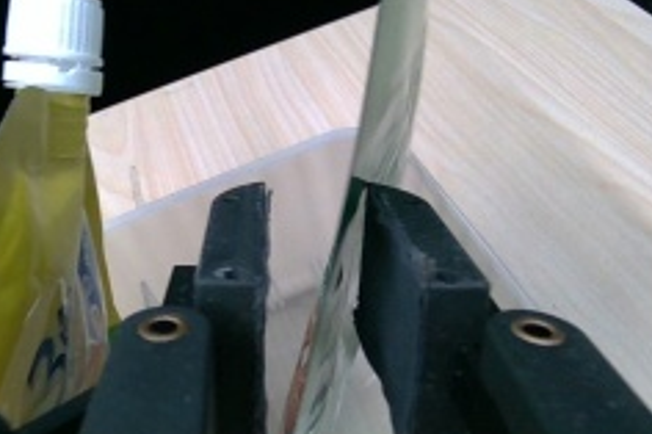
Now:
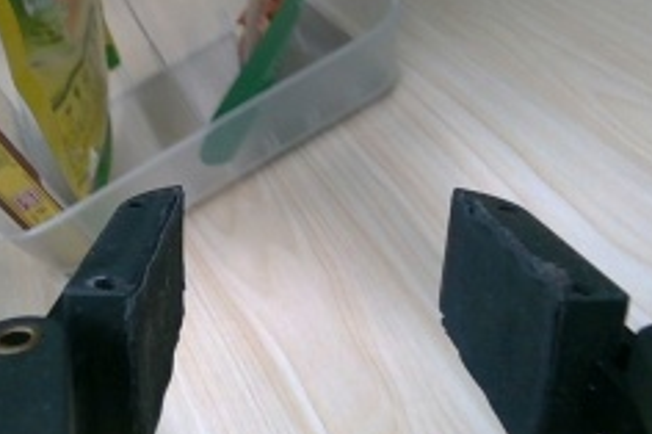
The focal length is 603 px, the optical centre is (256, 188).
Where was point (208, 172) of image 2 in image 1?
out of view
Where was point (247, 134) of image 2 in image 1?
out of view
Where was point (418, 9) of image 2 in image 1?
hidden
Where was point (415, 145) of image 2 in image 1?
out of view
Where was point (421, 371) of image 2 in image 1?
out of view
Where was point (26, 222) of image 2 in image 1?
out of view
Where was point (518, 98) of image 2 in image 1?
out of view
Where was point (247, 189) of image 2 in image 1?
out of view
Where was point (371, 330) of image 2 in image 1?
out of view
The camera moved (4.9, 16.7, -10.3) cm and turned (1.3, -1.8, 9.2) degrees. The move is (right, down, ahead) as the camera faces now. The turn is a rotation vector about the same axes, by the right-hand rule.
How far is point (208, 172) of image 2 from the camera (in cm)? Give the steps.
Same point in image 1: out of view, so can't triangulate
Depth ≈ 29.9 cm
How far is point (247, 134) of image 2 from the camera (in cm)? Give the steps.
Same point in image 1: out of view, so can't triangulate
Depth ≈ 29.3 cm
